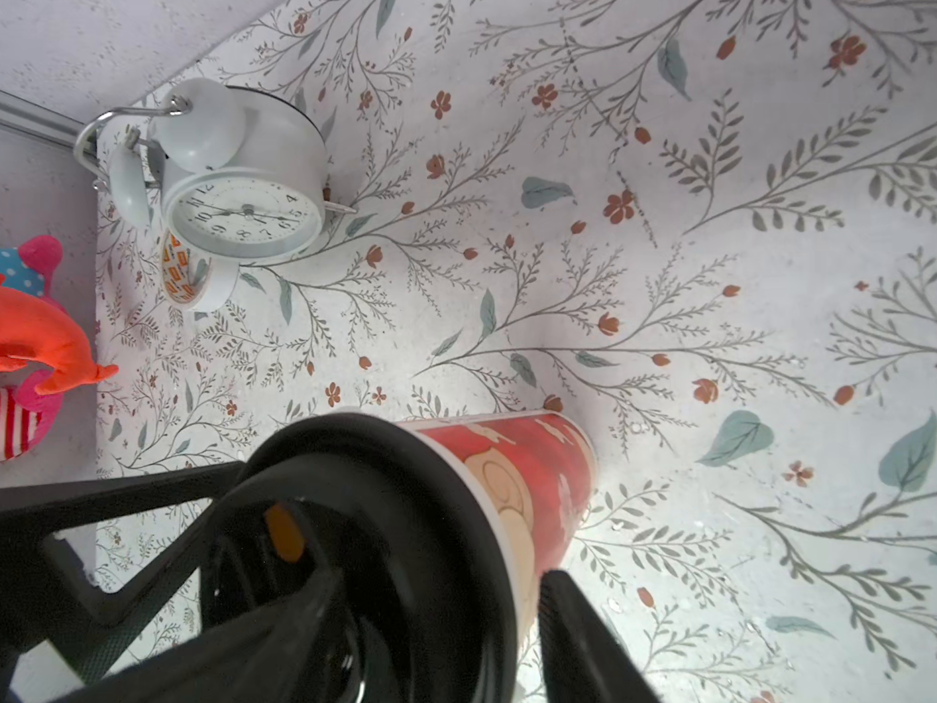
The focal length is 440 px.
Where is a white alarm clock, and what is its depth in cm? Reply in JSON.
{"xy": [236, 157], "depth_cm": 26.0}
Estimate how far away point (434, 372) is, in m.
0.305
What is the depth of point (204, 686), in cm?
7.6
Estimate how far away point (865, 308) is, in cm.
19.5
